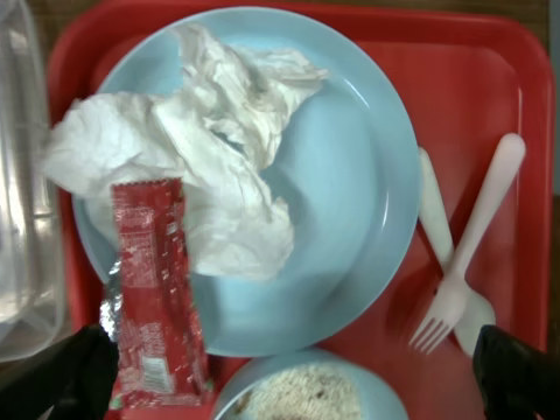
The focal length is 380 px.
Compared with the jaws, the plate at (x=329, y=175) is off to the right.
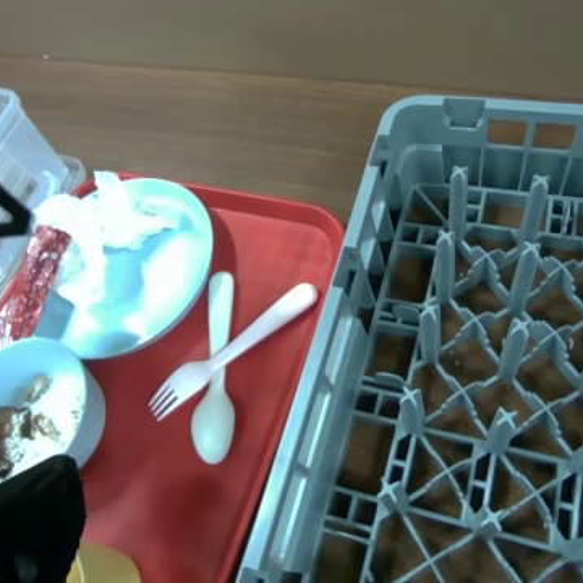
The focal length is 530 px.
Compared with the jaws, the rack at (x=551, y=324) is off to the right.
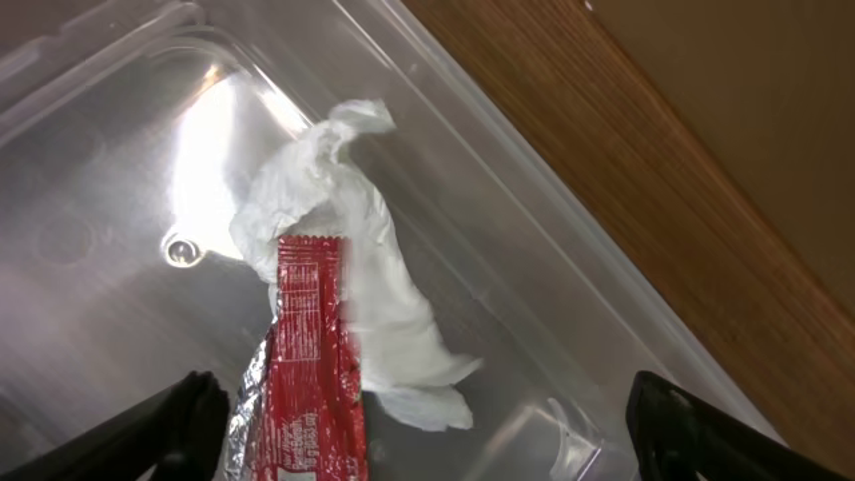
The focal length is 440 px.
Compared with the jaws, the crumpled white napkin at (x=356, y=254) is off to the left.
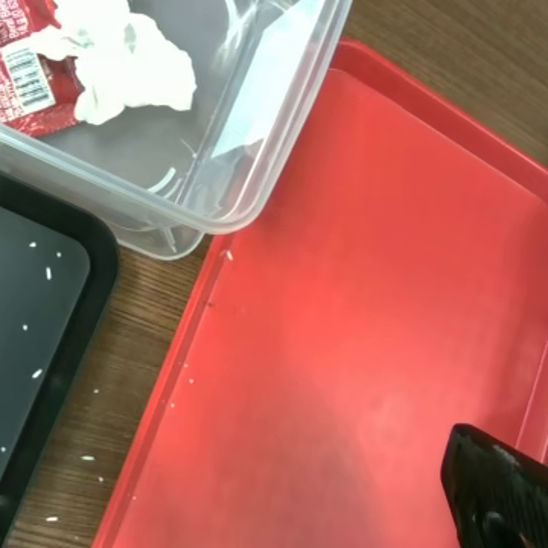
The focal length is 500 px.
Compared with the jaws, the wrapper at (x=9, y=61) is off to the left.
